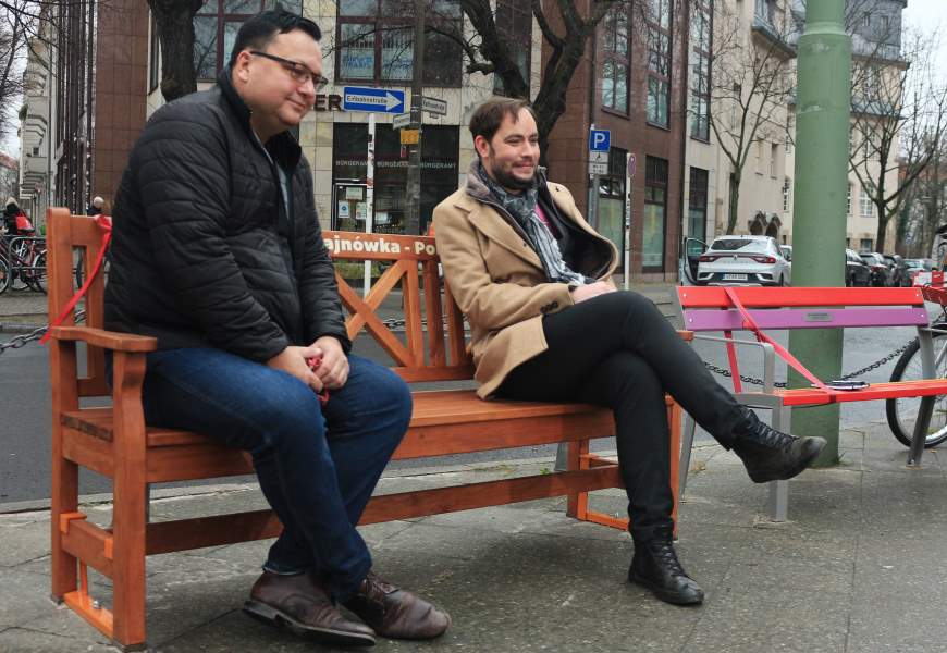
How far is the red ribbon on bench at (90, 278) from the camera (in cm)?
353.9
